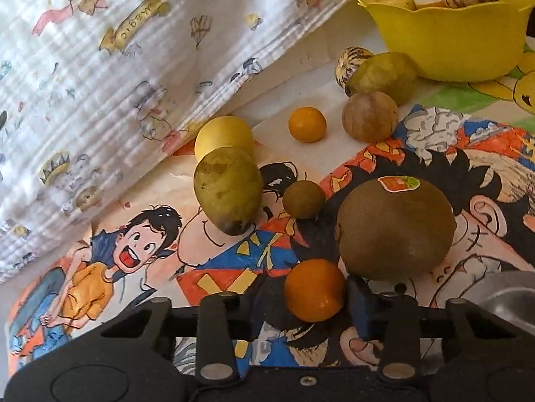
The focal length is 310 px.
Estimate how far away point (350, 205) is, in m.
0.150
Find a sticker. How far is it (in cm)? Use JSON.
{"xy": [400, 184], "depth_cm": 14.6}
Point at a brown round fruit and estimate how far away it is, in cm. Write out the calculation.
Position in the image: (369, 115)
Edge pixels: (370, 90), (370, 144)
Size in the image = 144 - 90 = 54 px
True size ≈ 4.4 cm
Depth = focal length × true size / size in the image = 310 × 4.4 / 54 = 25.3 cm
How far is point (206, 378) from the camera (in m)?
0.053
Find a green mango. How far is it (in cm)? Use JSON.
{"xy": [227, 189], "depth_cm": 19.8}
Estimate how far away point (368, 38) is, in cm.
35.7
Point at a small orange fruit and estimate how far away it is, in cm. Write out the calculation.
Position in the image: (315, 289)
Edge pixels: (285, 305), (343, 276)
Size in the image = √((343 - 285)² + (305 - 276)²) = 65 px
True size ≈ 3.2 cm
Depth = focal length × true size / size in the image = 310 × 3.2 / 65 = 15.3 cm
